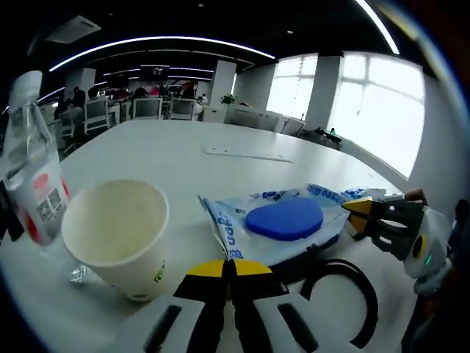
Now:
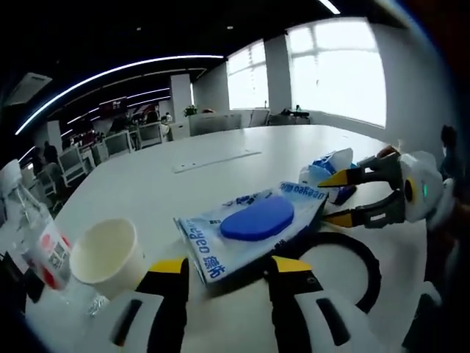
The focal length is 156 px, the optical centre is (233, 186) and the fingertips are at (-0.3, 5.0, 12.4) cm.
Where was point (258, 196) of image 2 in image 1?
[285, 194]
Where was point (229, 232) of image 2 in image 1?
[254, 226]
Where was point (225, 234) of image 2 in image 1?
[250, 228]
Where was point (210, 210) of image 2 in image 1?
[236, 198]
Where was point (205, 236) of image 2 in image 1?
[232, 224]
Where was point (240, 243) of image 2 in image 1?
[267, 240]
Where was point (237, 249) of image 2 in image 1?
[263, 247]
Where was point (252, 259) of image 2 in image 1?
[281, 260]
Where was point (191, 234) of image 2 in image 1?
[219, 218]
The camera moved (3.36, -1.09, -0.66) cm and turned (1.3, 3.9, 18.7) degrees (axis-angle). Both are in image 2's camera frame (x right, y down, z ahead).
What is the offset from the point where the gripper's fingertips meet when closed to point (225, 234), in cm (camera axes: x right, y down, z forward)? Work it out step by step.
Same point in image 1: (250, 228)
Lens distortion: small
With the camera's turn undone = (250, 228) rotated by (-1.3, -3.9, -18.7) degrees = (253, 225)
Disparity in x = 253 - 225 = 28 px
Pixels from centre = 253 - 233 = 20 px
Depth = (focal length * move right - pixels from centre * move ahead) / disparity = (156 * 3.36 - 20 * (-0.66)) / 28 = (524.16 - (-13.2)) / 28 = 537.36 / 28 = 19.2 cm
Right of the camera: about -1.0 cm
Down from the camera: about 6.2 cm
From the fingertips = (right, down, depth) - fingertips = (-1.0, 6.2, 19.2) - (-0.3, 5.0, 12.4) = (-0.7, 1.2, 6.8) cm
Would closing now pinch that exact spot? no
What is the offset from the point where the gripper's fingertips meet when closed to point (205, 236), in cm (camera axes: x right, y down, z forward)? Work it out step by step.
Same point in image 1: (232, 224)
Lens distortion: small
With the camera's turn undone = (232, 224) rotated by (-1.3, -3.9, -18.7) degrees = (234, 228)
Disparity in x = 234 - 205 = 29 px
Pixels from centre = 234 - 233 = 1 px
Depth = (focal length * move right - pixels from centre * move ahead) / disparity = (156 * 3.36 - 1 * (-0.66)) / 29 = (524.16 - (-0.66)) / 29 = 524.82 / 29 = 18.1 cm
Right of the camera: about -3.4 cm
Down from the camera: about 6.1 cm
From the fingertips = (right, down, depth) - fingertips = (-3.4, 6.1, 18.1) - (-0.3, 5.0, 12.4) = (-3.1, 1.1, 5.7) cm
Would closing now pinch that exact spot? no
